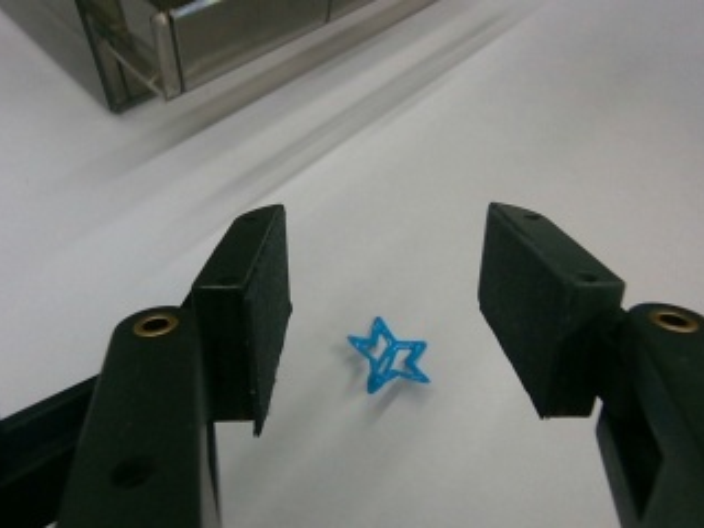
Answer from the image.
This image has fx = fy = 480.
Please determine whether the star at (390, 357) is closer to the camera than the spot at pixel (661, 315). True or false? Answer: false
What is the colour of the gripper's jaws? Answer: Black
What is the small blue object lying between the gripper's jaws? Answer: It is a small star-shaped ornament with an open outline.
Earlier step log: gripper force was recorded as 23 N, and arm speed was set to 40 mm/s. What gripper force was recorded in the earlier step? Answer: 23 N
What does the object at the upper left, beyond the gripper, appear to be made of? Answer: It appears to be made of shiny metal or a similarly reflective material.
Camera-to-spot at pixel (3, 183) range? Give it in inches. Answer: 7.2 inches
